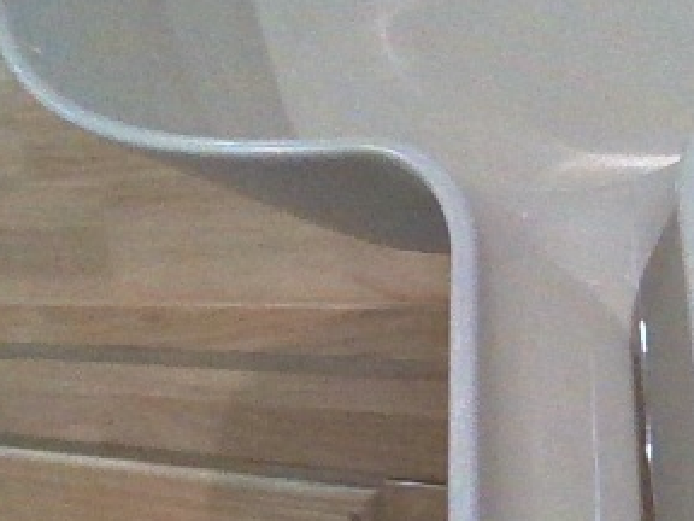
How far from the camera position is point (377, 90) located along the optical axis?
0.21 meters

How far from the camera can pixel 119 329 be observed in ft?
1.94

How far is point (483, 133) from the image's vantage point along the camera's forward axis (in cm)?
19.3

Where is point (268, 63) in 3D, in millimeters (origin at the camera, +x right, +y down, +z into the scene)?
(-16, -43, 228)

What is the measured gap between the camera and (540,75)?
192mm

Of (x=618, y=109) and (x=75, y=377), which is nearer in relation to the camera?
(x=618, y=109)

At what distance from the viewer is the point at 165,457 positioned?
1.961 feet

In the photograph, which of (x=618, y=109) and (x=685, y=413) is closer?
(x=685, y=413)

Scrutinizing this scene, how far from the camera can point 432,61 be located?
0.21m

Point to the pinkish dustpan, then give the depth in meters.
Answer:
(557, 92), 0.189 meters

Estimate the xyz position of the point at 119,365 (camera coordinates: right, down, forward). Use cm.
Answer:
(-13.3, 6.4, 59.7)

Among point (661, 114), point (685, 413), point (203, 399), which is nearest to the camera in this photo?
point (685, 413)

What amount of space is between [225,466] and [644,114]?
447 mm

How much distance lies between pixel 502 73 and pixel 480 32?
0.01 metres

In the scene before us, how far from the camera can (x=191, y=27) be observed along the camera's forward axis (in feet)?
0.76

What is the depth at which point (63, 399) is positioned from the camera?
62.2cm

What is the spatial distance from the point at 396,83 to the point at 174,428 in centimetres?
41.9

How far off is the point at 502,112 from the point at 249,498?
42.6 cm
